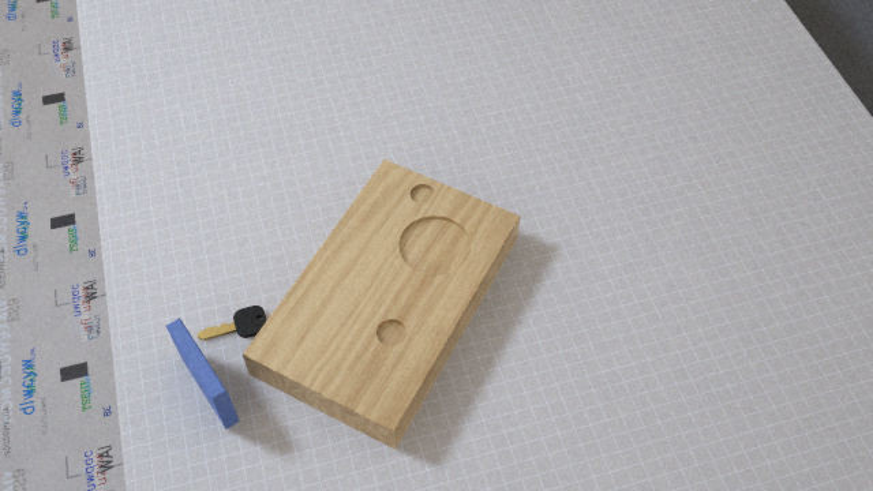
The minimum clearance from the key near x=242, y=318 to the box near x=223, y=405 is 0.3 inches.
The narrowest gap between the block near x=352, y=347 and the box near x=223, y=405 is 0.7 inches.
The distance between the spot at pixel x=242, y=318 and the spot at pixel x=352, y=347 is 3.0 inches.
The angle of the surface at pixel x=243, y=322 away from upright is 89°.
